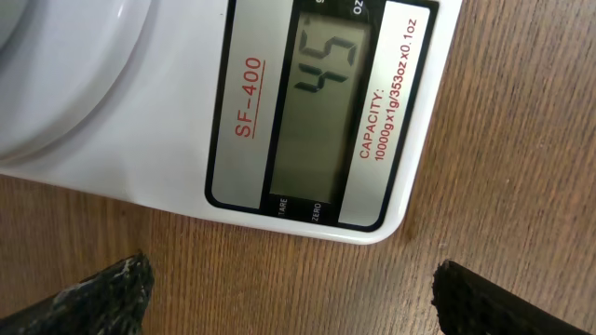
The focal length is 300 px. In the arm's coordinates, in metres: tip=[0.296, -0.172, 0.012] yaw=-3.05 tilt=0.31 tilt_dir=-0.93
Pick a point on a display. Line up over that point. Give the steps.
Display: at (331, 38)
Spot straight below the gripper: (305, 245)
Gap right in the image: about 0.009 m
Gap up in the image: about 0.072 m
Image right, in the arm's axes = (cos(yaw), sin(yaw)) = (cos(-3.05), sin(-3.05)) = (-0.996, -0.091)
Image up, in the arm's axes = (-sin(yaw), cos(yaw)) = (0.091, -0.996)
Move = gap right * image right + gap up * image up = 0.009 * (-0.996, -0.091) + 0.072 * (0.091, -0.996) = (-0.002, -0.073) m
Target = tip + move = (0.296, -0.172) + (-0.002, -0.073) = (0.294, -0.245) m
Distance to move = sqrt((-0.002)^2 + (-0.073)^2) = 0.073 m
Lined up before moving (within 0.02 m)? 0.073 >= 0.02, so no
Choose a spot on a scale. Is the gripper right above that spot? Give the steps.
Scale: at (233, 112)
Spot straight below the gripper: (305, 245)
Gap right in the image: about -0.018 m
Gap up in the image: about 0.051 m
Image right, in the arm's axes = (cos(yaw), sin(yaw)) = (cos(-3.05), sin(-3.05)) = (-0.996, -0.091)
Image up, in the arm's axes = (-sin(yaw), cos(yaw)) = (0.091, -0.996)
Move = gap right * image right + gap up * image up = -0.018 * (-0.996, -0.091) + 0.051 * (0.091, -0.996) = (0.023, -0.049) m
Target = tip + move = (0.296, -0.172) + (0.023, -0.049) = (0.319, -0.221) m
Distance to move = sqrt(0.023^2 + (-0.049)^2) = 0.054 m
Lined up (within 0.02 m)? 0.054 >= 0.02, so no
